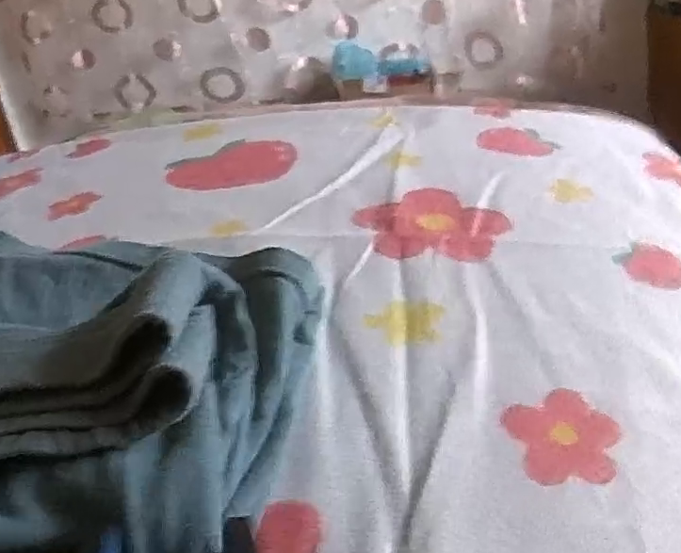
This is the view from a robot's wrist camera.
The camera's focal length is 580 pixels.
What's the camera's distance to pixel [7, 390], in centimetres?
12.8 centimetres.
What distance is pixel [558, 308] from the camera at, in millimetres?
196 millimetres.
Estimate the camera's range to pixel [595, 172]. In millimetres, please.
296 millimetres.
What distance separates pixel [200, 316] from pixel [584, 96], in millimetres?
2098 millimetres.
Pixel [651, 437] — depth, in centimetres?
14.5 centimetres.
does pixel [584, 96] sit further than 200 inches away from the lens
Nope.
